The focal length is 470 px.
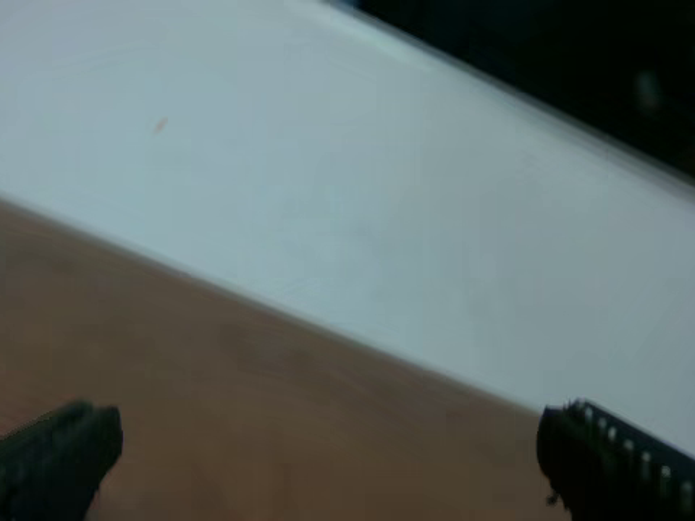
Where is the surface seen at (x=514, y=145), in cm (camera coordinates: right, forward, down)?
(20.8, 59.1, -14.3)

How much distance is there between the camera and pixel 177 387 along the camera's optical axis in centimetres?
42.4

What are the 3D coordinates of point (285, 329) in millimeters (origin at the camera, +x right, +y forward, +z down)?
(-81, 619, 91)

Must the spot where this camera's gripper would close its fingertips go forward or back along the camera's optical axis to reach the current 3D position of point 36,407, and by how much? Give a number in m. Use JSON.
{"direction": "forward", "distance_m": 0.240}

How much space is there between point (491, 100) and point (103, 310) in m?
0.50

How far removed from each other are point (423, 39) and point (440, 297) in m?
0.34

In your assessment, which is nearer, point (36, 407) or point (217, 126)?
point (36, 407)

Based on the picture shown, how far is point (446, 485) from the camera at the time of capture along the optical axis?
0.47 meters

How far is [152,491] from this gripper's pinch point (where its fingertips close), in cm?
28.7

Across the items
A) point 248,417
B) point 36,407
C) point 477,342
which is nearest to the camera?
point 36,407

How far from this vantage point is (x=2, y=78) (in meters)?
0.54

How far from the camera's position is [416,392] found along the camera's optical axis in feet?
2.03

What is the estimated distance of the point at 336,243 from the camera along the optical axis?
0.62 meters

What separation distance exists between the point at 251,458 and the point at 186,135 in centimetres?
38.3

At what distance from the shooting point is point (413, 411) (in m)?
0.57

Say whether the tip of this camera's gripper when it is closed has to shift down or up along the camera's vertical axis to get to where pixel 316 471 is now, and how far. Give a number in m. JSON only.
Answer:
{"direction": "down", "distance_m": 0.149}

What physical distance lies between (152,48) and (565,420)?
1.922 feet

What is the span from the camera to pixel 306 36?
1.773 feet

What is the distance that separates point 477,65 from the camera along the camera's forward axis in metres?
0.62

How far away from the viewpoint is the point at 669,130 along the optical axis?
657 mm

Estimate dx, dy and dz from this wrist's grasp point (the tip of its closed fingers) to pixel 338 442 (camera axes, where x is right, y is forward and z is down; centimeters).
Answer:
(-0.5, 36.0, 14.2)

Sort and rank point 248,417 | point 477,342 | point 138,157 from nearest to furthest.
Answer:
point 248,417 → point 138,157 → point 477,342

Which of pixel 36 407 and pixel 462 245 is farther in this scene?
pixel 462 245

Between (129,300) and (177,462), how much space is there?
23.0cm

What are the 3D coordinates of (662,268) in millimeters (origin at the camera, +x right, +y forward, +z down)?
(433, 654, 11)

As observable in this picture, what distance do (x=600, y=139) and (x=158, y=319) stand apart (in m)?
0.58

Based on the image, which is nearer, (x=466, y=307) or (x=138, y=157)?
(x=138, y=157)
